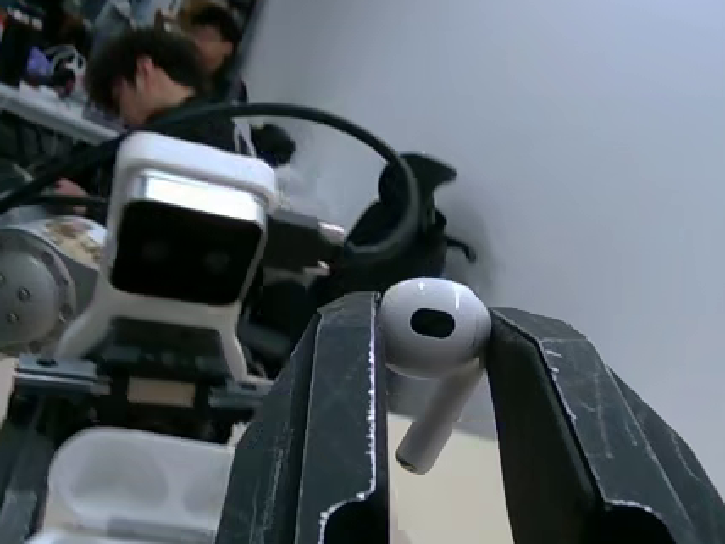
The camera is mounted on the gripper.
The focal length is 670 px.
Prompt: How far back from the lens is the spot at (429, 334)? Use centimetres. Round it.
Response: 10

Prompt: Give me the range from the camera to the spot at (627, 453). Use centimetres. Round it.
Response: 6

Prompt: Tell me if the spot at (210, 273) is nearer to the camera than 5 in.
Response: nope

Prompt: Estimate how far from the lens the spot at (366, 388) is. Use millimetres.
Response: 69

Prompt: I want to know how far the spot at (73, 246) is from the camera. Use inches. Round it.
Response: 11

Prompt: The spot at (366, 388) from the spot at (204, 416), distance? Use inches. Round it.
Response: 5

